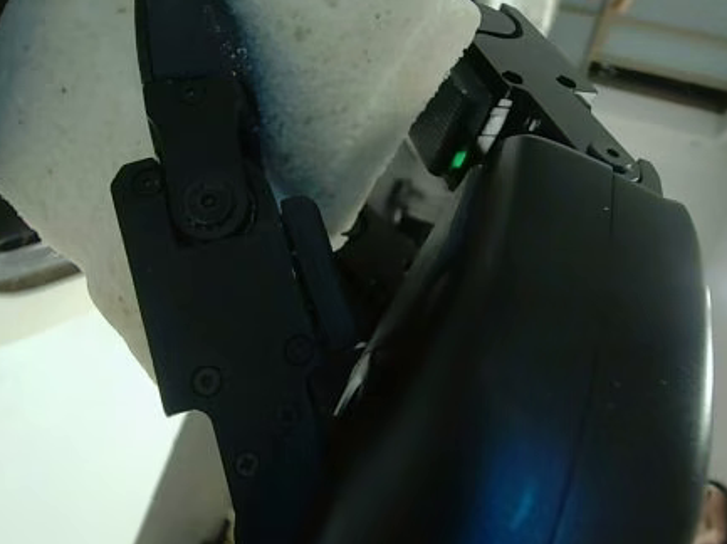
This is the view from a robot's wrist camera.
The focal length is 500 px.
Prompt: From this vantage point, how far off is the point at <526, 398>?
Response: Approx. 5.6 centimeters

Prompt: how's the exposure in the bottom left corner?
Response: It's very bright there, close to washed out.

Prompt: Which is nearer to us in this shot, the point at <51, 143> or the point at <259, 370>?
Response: The point at <259, 370>

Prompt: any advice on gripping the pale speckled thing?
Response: Grip gently, ease off if it deforms.

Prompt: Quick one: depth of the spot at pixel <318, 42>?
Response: Approx. 9.0 centimeters

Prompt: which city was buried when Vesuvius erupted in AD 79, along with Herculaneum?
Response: Pompeii was buried in that eruption.

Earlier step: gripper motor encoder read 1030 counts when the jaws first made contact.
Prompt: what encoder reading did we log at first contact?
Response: 1030 counts

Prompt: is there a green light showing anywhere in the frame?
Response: Yes, a small green light is lit near the top.

